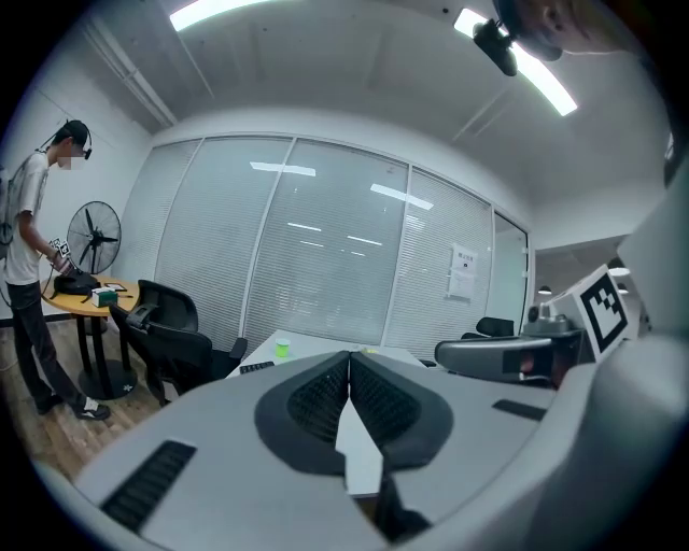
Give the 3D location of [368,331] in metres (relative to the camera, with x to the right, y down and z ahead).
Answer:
(0.172, 0.428, 1.166)

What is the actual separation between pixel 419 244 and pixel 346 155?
38.69 inches

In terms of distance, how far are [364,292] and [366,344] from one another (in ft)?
1.301

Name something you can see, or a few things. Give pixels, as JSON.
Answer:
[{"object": "keyboard", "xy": [256, 367]}]

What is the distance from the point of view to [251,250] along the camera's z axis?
109.3 centimetres

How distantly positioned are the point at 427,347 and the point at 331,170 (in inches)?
65.94

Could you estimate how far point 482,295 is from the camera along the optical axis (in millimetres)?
1307

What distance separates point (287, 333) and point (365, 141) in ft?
5.713

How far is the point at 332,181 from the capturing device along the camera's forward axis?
1183 millimetres

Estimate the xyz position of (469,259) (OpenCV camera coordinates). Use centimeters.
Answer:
(115.7, -14.0, 129.4)

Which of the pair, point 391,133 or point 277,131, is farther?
point 391,133

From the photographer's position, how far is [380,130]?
1.259 meters

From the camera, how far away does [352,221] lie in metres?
1.185

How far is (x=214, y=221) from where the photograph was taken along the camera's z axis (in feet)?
3.488

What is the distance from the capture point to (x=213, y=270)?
1052mm

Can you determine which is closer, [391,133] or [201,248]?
[201,248]

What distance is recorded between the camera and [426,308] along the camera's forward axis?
4.027 feet
